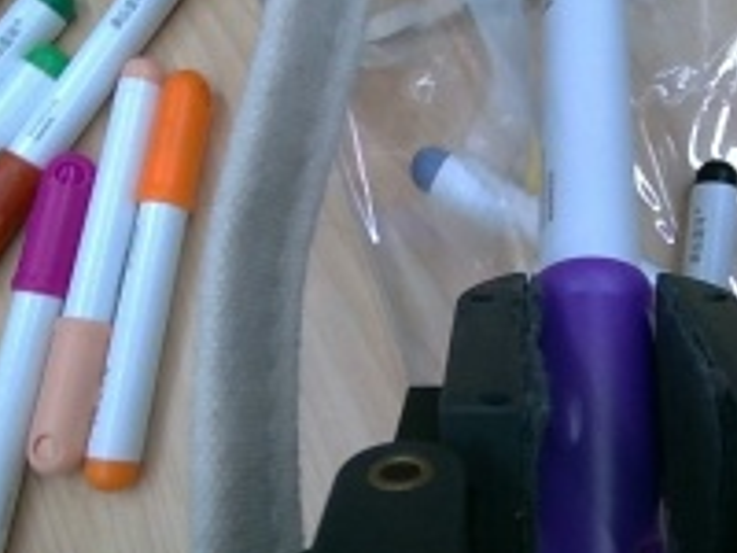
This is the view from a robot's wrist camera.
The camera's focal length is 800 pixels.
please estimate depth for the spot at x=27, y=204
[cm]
Measured from the camera, the spot at x=27, y=204 is 28.3 cm away.
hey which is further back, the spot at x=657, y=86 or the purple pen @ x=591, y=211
Of the spot at x=657, y=86 and the purple pen @ x=591, y=211, the more distant from the viewpoint is the spot at x=657, y=86.
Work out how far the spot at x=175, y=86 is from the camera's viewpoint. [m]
The spot at x=175, y=86 has a depth from the camera of 0.276 m.
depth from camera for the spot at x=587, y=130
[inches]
The camera is separated from the spot at x=587, y=130 by 5.2 in.
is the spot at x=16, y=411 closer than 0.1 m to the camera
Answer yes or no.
No.
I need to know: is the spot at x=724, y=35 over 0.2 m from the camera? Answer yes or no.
Yes.
